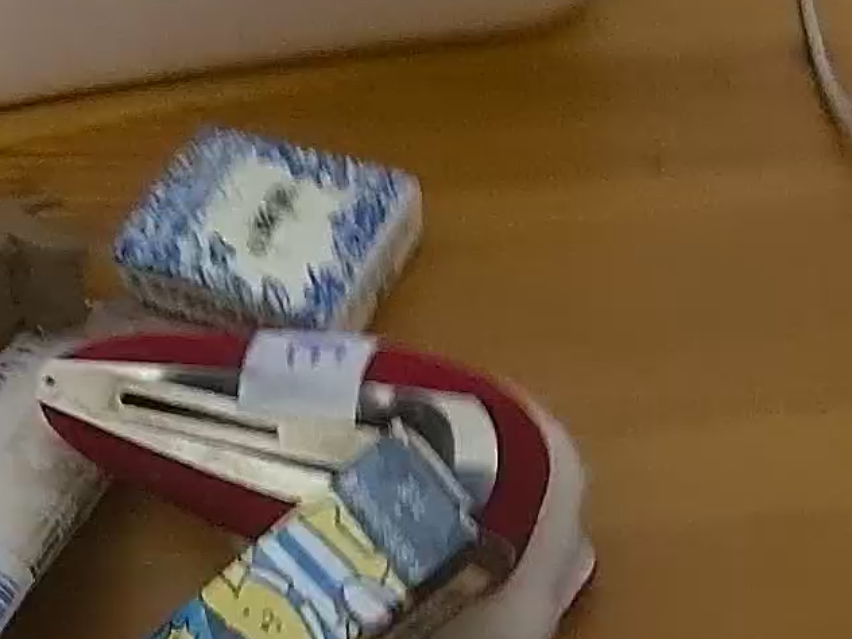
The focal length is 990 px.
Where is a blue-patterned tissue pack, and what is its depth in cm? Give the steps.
Pixel: (254, 231)
Edges: (137, 207), (401, 267)
Size in the image = √((401 − 137)² + (267 − 207)²) = 271 px
True size ≈ 6.3 cm
Depth = focal length × true size ÷ size in the image = 990 × 6.3 ÷ 271 = 23.0 cm
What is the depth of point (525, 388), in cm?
20.5
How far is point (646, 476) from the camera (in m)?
0.190
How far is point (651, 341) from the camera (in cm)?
20.4
